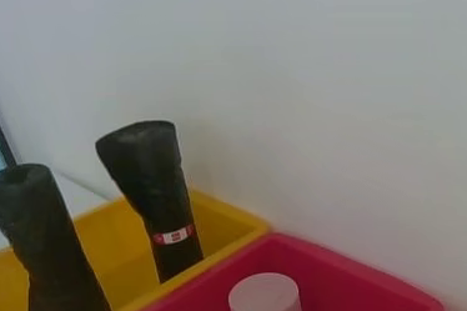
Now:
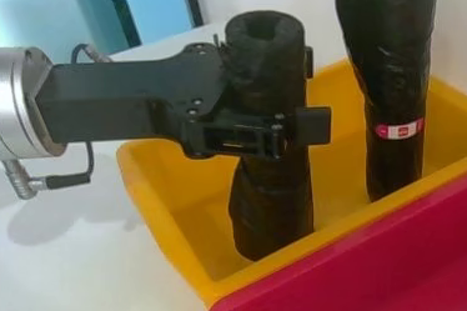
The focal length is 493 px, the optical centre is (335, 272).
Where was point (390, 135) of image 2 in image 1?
[166, 241]
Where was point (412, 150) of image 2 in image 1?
[188, 250]
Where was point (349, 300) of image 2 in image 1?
out of view
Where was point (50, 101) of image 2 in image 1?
out of view
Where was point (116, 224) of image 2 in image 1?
out of view
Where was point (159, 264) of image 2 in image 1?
out of view
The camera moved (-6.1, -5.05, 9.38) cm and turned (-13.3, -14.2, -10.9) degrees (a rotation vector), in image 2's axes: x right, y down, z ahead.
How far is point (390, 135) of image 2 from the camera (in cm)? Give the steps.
In image 1: (166, 241)
Lens distortion: small
With the camera's turn undone = (166, 241) rotated by (13.3, 14.2, 10.9) degrees = (309, 107)
Disparity in x = 309 - 390 = -81 px
Pixels from centre = 309 - 335 = -26 px
Depth = (focal length * move right - pixels from centre * move ahead) / disparity = (493 * (-6.1) - (-26) * 9.38) / (-81) = (-3007.3 - (-243.88)) / (-81) = -2763.42 / (-81) = 34.1 cm
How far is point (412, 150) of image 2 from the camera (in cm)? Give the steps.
In image 1: (188, 250)
Lens distortion: small
With the camera's turn undone = (188, 250) rotated by (13.3, 14.2, 10.9) degrees = (328, 119)
Disparity in x = 328 - 412 = -84 px
Pixels from centre = 328 - 335 = -7 px
Depth = (focal length * move right - pixels from centre * move ahead) / disparity = (493 * (-6.1) - (-7) * 9.38) / (-84) = (-3007.3 - (-65.66)) / (-84) = -2941.64 / (-84) = 35.0 cm
